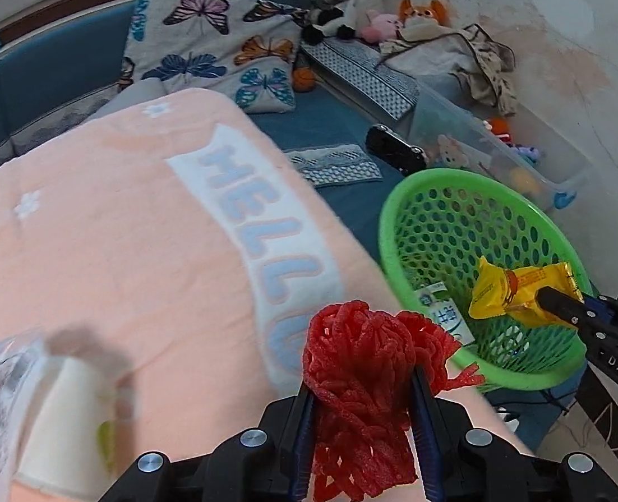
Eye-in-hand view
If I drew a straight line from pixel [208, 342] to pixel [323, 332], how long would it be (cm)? roughly 14.8 cm
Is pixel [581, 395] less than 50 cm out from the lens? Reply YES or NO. NO
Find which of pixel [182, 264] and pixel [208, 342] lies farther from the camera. pixel [182, 264]
